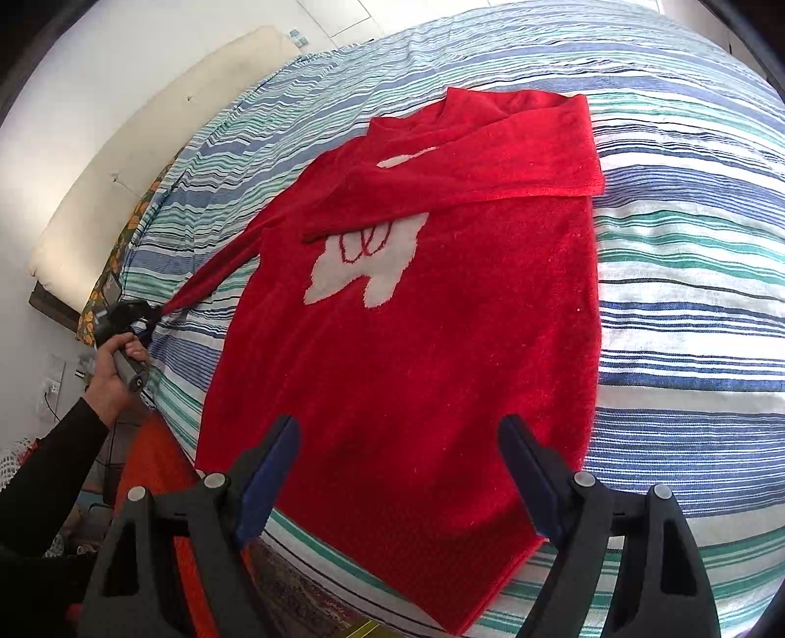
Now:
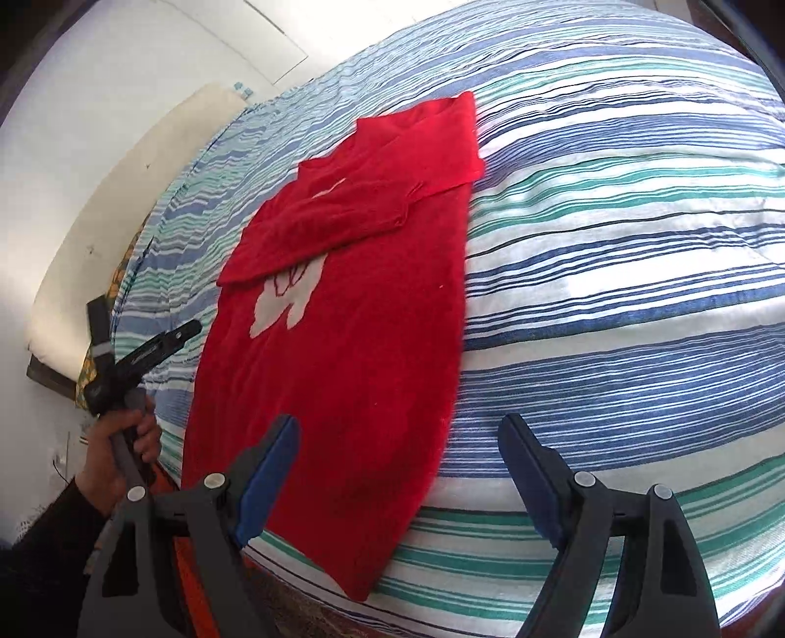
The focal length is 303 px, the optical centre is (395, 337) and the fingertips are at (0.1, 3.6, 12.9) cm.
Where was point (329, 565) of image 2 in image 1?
[406, 589]
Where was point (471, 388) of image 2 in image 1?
[597, 426]
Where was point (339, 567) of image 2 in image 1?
[425, 593]
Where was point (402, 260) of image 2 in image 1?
[517, 262]
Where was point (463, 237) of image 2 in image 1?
[594, 257]
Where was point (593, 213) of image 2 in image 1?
[713, 274]
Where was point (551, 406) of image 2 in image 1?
[667, 457]
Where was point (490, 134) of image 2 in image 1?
[606, 149]
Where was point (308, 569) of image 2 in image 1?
[368, 586]
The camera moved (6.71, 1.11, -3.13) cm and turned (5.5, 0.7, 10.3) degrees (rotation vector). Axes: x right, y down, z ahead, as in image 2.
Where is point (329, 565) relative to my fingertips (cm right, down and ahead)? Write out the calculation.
In image 1: (406, 589)
Lens distortion: too large to triangulate
Estimated depth ≈ 13.6 cm
Right of the camera ≈ -3.8 cm
Down from the camera ≈ 13.2 cm
From the fingertips = (right, down, depth) - fingertips = (-3.8, 13.2, 13.6) - (0.1, 3.6, 12.9) = (-3.9, 9.6, 0.7) cm
If I closed now, would that point be between the fingertips? no
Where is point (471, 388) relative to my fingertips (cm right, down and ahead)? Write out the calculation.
In image 1: (597, 426)
Lens distortion: too large to triangulate
Estimated depth ≈ 15.0 cm
Right of the camera ≈ 3.9 cm
Down from the camera ≈ 2.6 cm
From the fingertips = (right, down, depth) - fingertips = (3.9, 2.6, 15.0) - (0.1, 3.6, 12.9) = (3.8, -1.0, 2.1) cm
If I closed now, would that point be between the fingertips? no
